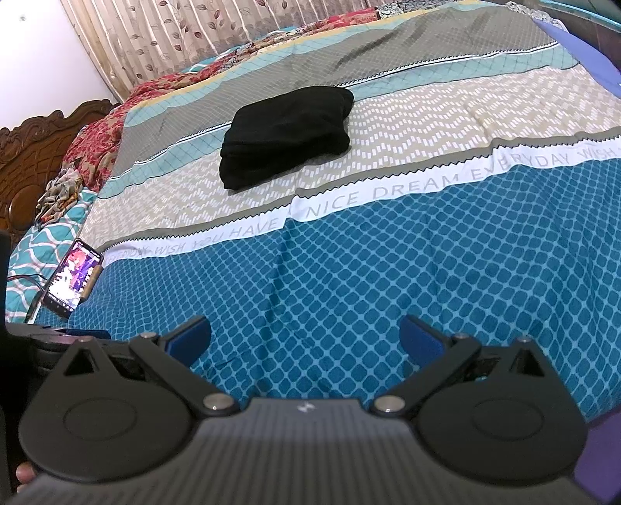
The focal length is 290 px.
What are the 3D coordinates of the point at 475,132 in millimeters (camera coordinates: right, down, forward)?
(232, -160, 320)

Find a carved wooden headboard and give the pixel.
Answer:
[35, 152]

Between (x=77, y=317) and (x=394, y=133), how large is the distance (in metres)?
0.612

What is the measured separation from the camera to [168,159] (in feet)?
2.462

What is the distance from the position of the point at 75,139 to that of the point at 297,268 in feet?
4.808

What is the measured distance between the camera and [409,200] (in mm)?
288

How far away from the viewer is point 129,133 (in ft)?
3.019

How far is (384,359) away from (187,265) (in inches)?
11.78

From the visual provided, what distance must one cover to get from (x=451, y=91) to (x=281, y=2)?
45.08 inches

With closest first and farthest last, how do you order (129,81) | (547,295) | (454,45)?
(547,295) < (454,45) < (129,81)

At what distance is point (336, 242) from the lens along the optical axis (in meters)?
0.290

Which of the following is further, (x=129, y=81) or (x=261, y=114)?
(x=129, y=81)

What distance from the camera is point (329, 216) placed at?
32.2 cm

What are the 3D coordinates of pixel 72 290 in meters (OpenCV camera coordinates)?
(-0.473, 0.082, 0.450)

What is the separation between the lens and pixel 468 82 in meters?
0.438

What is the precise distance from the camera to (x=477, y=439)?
0.039 meters

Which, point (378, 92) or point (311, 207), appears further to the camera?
point (378, 92)

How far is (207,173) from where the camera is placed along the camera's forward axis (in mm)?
574
